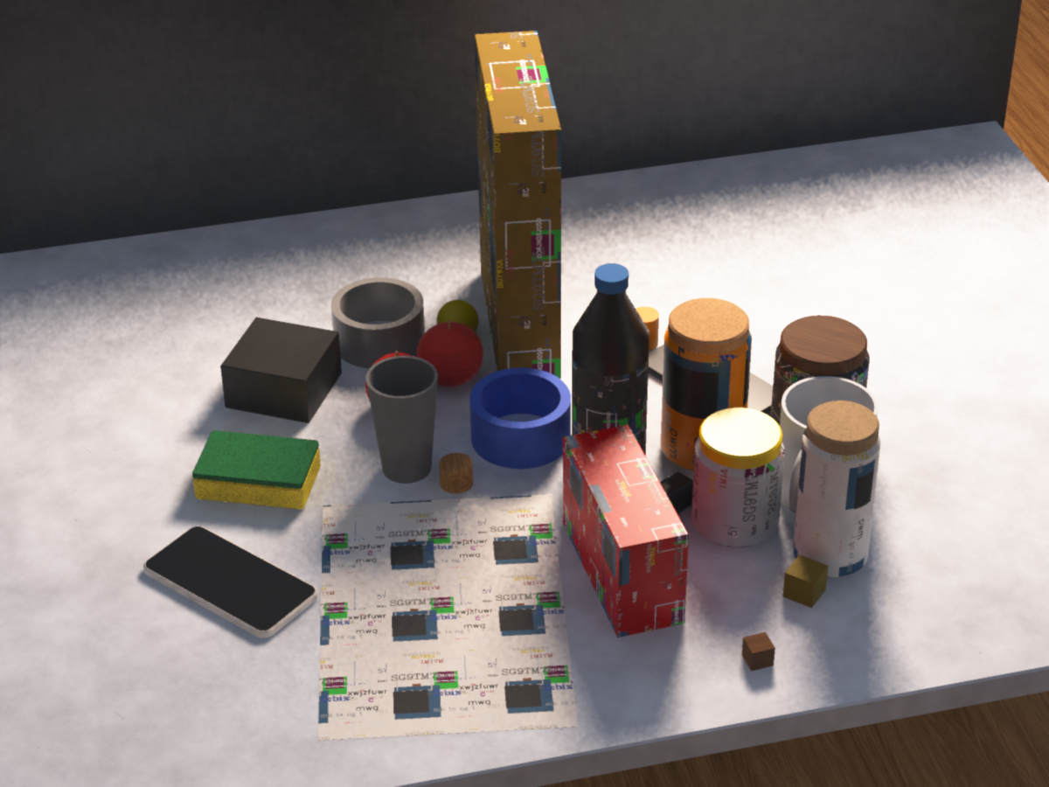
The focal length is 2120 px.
What distance separates the bottle seen at column 610, row 359 from the cylinder seen at column 455, row 473? Reply in plain English.
Answer: ~0.2 metres
How far back from the lens is the cylinder seen at column 455, row 473? Reply in plain English.
Answer: Roughly 1.9 metres from the viewpoint.
Give the depth of the bottle seen at column 610, row 359 relative to the camera. Reply in plain English.
Answer: Looks like 1.9 metres.
Not the pixel distance, the real one: how far is the spot at pixel column 504, row 692 from the spot at pixel column 349, row 515? Reply in plain English.
Answer: Looks like 0.3 metres.
Along the viewing direction, how far away is the spot at pixel column 188, row 24? Reply in plain English.
Answer: About 2.2 metres.
What depth does the camera see the spot at pixel column 484, row 126 at? Reply in plain English.
Answer: I'd say 2.0 metres.
